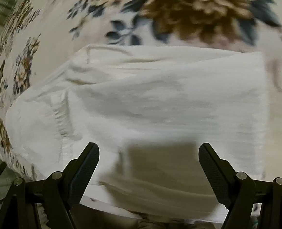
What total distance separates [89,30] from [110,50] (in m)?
0.08

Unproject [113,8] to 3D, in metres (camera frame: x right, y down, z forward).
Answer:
(-0.054, -0.195, 0.224)

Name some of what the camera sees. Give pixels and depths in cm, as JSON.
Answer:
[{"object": "pants", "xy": [149, 97], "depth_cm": 17.5}]

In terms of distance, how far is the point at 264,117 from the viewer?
129mm

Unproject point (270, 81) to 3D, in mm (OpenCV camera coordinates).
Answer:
(168, -41, 136)

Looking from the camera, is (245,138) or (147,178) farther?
(147,178)

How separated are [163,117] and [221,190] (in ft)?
0.40

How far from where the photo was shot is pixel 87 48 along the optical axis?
0.24m

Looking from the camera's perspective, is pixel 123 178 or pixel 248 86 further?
pixel 123 178

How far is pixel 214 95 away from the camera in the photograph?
0.15 meters

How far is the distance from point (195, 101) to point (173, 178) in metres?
0.11

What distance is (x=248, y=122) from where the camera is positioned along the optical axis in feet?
0.45

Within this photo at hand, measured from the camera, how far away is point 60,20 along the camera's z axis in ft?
0.99

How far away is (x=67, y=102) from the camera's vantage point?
9.71 inches

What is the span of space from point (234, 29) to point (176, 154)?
18.5 centimetres

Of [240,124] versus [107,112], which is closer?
[240,124]

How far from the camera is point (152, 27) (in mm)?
196

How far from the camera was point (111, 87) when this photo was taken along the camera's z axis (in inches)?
7.46
